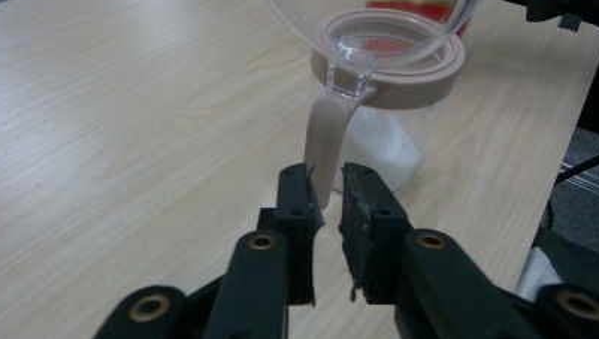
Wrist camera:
<question>distance camera the spot at pixel column 26, row 82</question>
<answer>28.9 cm</answer>
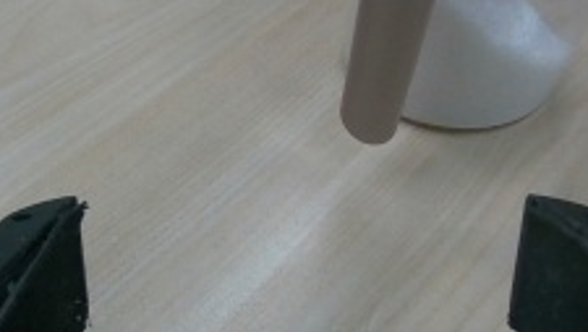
<question>distance camera the jar at column 487, row 30</question>
<answer>17.7 cm</answer>
